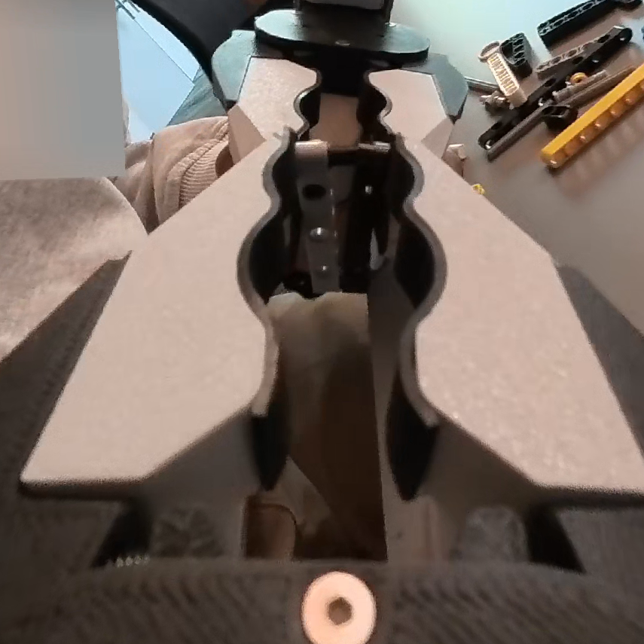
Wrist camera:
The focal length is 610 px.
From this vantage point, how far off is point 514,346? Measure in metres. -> 0.081m
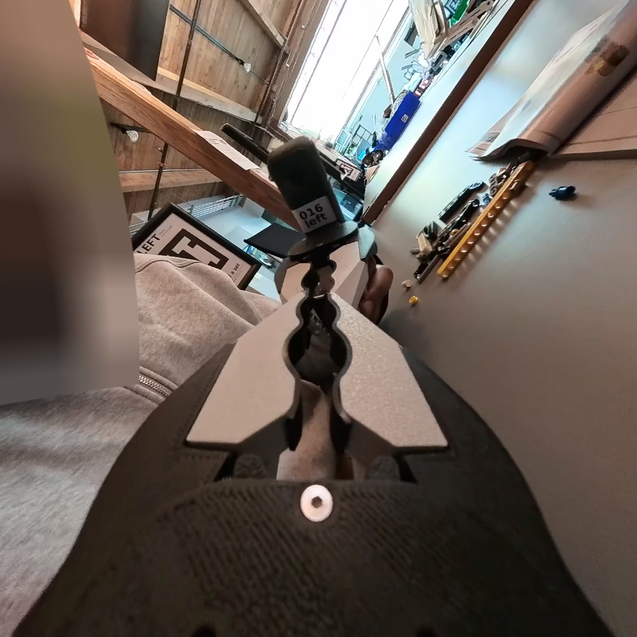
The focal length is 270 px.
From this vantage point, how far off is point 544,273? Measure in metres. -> 0.139m
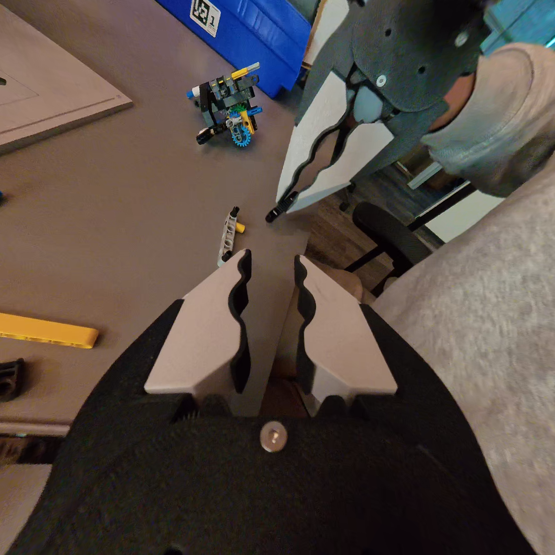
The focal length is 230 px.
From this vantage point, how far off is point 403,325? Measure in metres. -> 0.205m
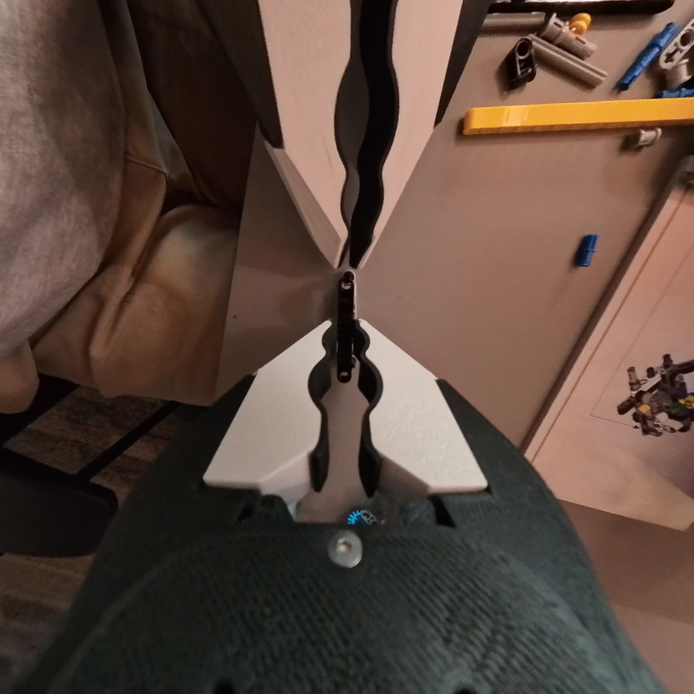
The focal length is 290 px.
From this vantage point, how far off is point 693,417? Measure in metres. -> 0.174m
